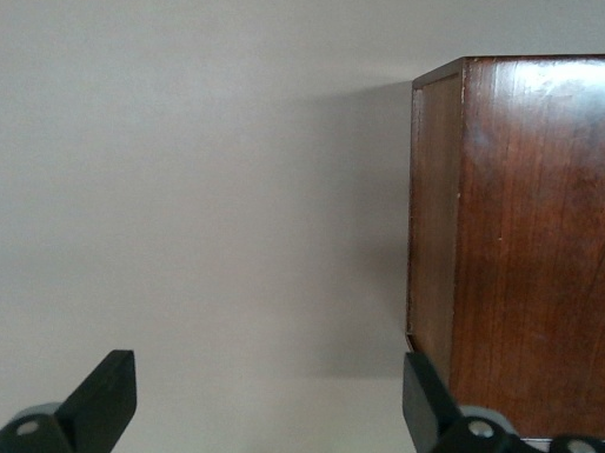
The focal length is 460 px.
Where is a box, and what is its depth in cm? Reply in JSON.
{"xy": [552, 246], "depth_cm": 38.8}
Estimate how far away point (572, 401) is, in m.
0.411
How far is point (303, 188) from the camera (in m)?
0.607
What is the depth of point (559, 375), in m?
0.407
